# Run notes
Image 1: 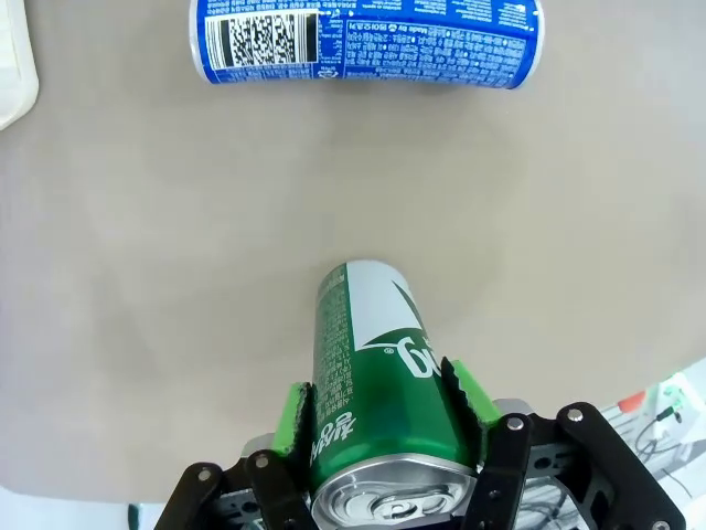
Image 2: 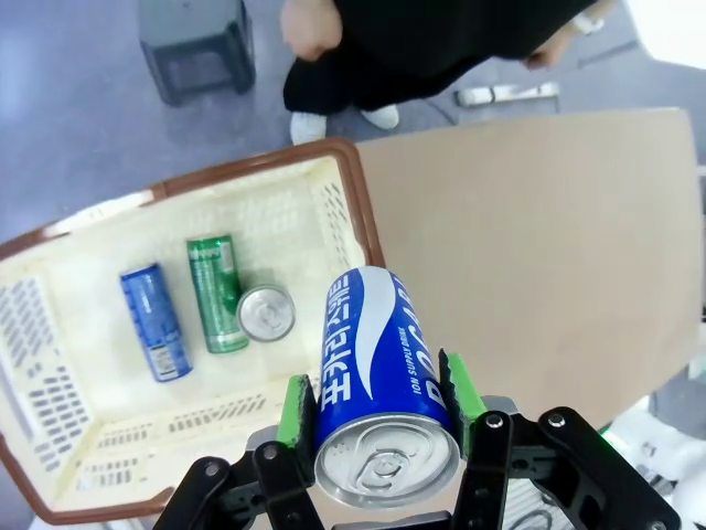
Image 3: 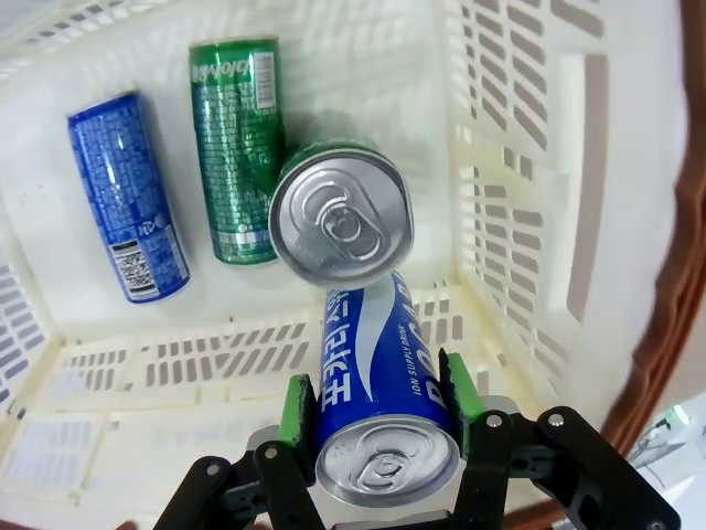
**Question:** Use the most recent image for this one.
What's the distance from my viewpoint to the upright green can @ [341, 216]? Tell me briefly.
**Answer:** Its depth is about 5.3 in.

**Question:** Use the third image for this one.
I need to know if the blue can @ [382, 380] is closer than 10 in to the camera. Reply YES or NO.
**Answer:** YES

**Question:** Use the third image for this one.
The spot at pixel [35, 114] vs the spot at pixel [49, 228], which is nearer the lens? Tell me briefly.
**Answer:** That would be the spot at pixel [35, 114].

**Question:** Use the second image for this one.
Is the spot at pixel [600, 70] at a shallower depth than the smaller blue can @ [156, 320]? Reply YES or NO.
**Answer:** NO

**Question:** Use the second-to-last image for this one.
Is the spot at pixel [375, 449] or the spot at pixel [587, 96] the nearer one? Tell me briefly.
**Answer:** I'd say the spot at pixel [375, 449].

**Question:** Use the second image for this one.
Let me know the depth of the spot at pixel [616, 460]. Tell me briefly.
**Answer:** Somewhere near 3.1 in.

